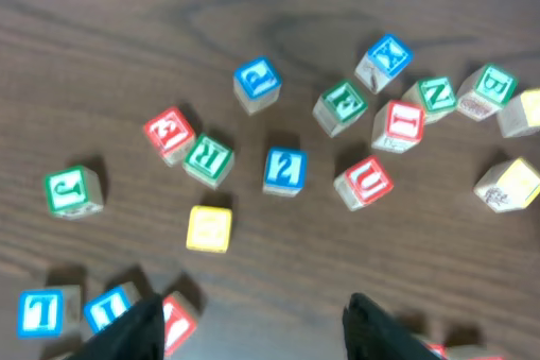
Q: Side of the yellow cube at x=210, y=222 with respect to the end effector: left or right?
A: Left.
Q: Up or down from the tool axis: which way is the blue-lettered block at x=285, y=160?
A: Down.
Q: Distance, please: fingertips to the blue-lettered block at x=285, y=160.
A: ~7.2in.
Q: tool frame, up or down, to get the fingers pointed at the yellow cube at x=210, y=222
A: Down.
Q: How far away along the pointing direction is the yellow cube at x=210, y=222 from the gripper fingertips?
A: ~5.9in.
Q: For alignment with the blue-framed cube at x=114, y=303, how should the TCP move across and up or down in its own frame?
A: Left 3.8in; down 4.2in.
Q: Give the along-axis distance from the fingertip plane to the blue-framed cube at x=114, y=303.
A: ~4.5in.
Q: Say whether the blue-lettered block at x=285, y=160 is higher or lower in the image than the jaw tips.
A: Higher.
